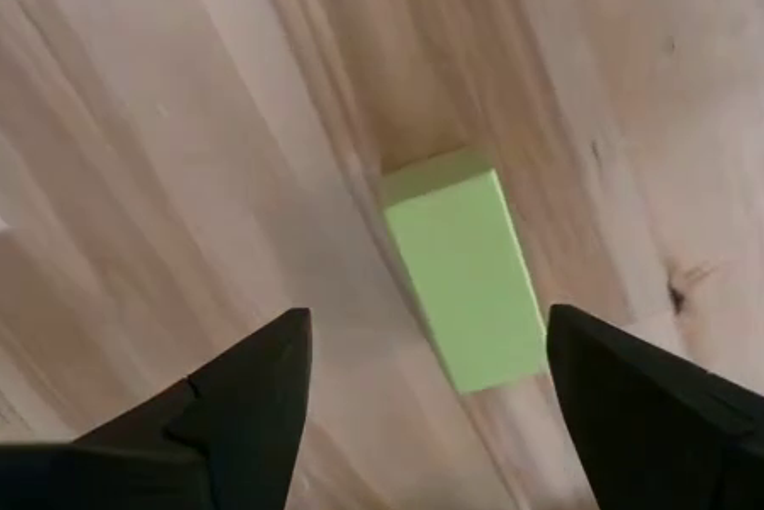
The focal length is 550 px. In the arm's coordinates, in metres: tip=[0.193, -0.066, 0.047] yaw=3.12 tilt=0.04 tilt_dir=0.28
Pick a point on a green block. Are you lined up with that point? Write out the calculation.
Green block: pixel (467, 274)
Spot straight below the gripper: (430, 258)
Gap right in the picture ≈ 0.010 m
Gap up in the picture ≈ -0.005 m
Picture right, in the arm's axes = (cos(yaw), sin(yaw)) = (cos(3.12), sin(3.12)) = (-1.000, 0.022)
Picture up, in the arm's axes = (-sin(yaw), cos(yaw)) = (-0.022, -1.000)
Move = gap right × picture right + gap up × picture up = 0.010 × (-1.000, 0.022) + (-0.005) × (-0.022, -1.000) = (-0.010, 0.005) m
New position = tip + move = (0.193, -0.066) + (-0.010, 0.005) = (0.183, -0.061) m
Length of the move = √((-0.010)² + 0.005²) = 0.011 m
Lined up (within 0.02 m)? 0.011 < 0.02, so yes
